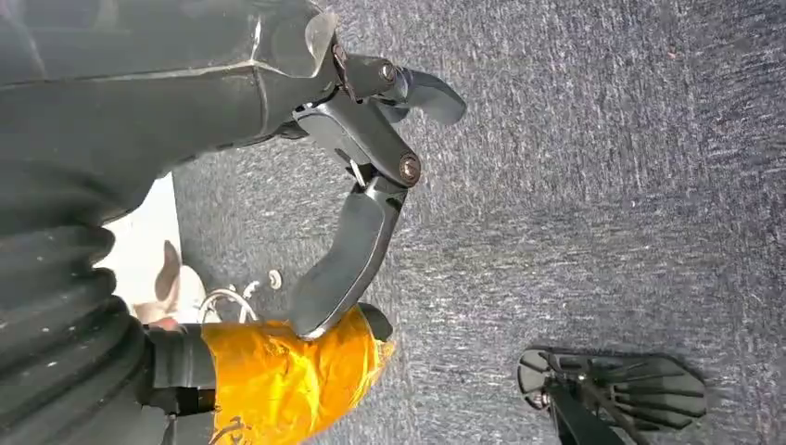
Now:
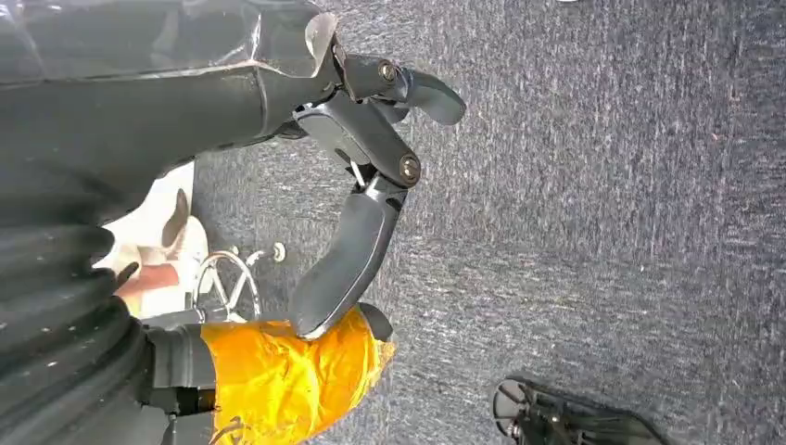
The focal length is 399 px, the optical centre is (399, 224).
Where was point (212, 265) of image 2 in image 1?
[211, 307]
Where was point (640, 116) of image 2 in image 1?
[595, 54]
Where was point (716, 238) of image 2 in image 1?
[698, 155]
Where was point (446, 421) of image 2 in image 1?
[475, 410]
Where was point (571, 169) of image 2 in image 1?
[541, 123]
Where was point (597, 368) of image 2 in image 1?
[613, 317]
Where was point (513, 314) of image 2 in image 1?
[518, 283]
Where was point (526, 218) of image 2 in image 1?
[509, 183]
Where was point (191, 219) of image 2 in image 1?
[183, 268]
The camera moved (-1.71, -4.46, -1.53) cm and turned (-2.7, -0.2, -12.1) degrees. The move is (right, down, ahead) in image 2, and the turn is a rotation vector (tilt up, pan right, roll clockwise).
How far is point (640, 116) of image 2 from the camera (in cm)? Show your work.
Same point in image 1: (595, 54)
Lens distortion: small
With the camera's turn undone = (595, 54) rotated by (2.7, 0.2, 12.1) degrees = (634, 78)
Disparity in y = 78 - 116 = -38 px
Pixels from centre = 78 - 224 = -146 px
Depth = (focal length * move down - pixels from centre * move ahead) / disparity = (399 * (-4.46) - (-146) * (-1.53)) / (-38) = (-1779.54 - 223.38) / (-38) = -2002.92 / (-38) = 52.7 cm
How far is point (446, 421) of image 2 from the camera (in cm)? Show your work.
Same point in image 1: (475, 410)
Lens distortion: small
With the camera's turn undone = (475, 410) rotated by (2.7, 0.2, 12.1) degrees = (437, 399)
Disparity in y = 399 - 421 = -22 px
Pixels from centre = 399 - 224 = 175 px
Depth = (focal length * move down - pixels from centre * move ahead) / disparity = (399 * (-4.46) - 175 * (-1.53)) / (-22) = (-1779.54 - (-267.75)) / (-22) = -1511.79 / (-22) = 68.7 cm
